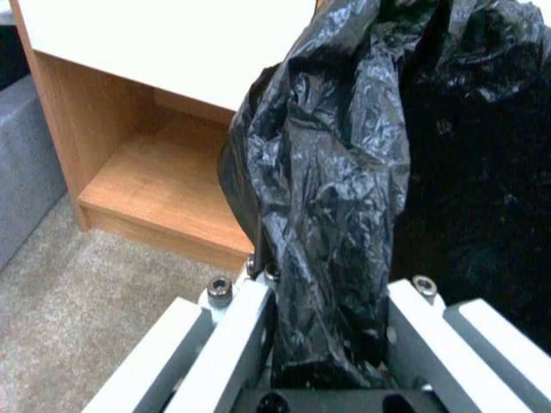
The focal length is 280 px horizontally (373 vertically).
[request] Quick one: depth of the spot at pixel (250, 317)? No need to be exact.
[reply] 9cm or so.
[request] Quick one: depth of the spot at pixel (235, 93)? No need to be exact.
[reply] 36cm or so.
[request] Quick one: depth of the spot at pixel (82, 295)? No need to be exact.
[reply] 49cm or so.
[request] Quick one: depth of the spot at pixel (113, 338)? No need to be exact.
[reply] 46cm or so.
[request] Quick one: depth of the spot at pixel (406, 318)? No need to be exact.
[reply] 9cm or so.
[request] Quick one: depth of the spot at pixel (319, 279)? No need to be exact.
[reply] 9cm or so.
